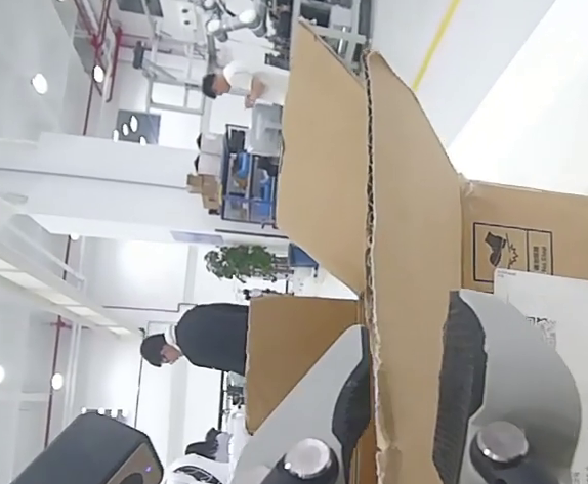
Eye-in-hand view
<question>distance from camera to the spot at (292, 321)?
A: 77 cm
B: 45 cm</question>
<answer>B</answer>
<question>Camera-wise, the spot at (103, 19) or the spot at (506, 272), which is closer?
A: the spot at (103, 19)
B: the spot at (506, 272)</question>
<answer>B</answer>
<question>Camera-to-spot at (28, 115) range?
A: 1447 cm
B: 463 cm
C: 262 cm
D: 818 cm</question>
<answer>D</answer>
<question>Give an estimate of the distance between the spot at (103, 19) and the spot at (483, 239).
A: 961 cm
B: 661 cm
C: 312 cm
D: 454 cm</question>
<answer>A</answer>
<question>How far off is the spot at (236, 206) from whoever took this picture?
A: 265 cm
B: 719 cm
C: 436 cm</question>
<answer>B</answer>
